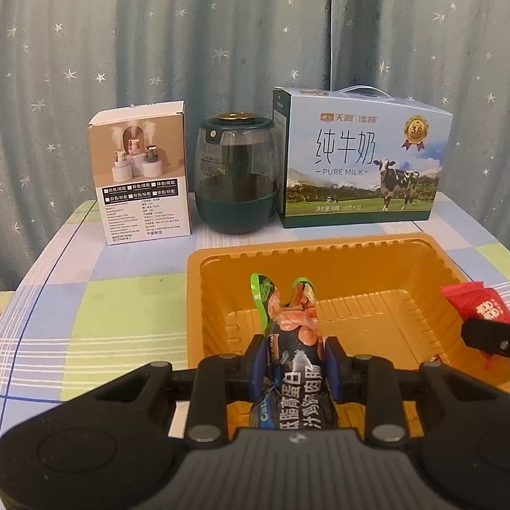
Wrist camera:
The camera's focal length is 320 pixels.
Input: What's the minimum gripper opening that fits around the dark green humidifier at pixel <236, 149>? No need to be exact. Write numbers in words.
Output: One hundred thirteen millimetres
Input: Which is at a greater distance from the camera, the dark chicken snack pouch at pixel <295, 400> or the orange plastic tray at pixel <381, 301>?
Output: The orange plastic tray
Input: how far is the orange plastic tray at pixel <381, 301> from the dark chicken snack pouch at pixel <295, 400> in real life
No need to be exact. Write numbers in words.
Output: Two hundred fifty-two millimetres
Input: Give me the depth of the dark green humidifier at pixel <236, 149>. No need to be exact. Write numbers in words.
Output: Three hundred seventy-seven millimetres
